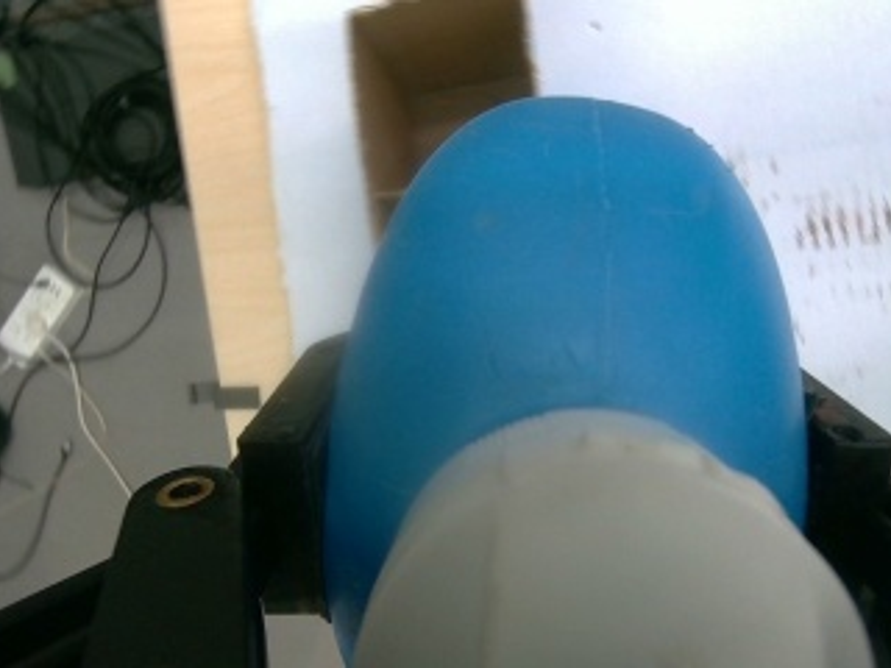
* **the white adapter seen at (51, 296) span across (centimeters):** 10
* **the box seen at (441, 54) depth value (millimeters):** 410
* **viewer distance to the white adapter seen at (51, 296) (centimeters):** 129
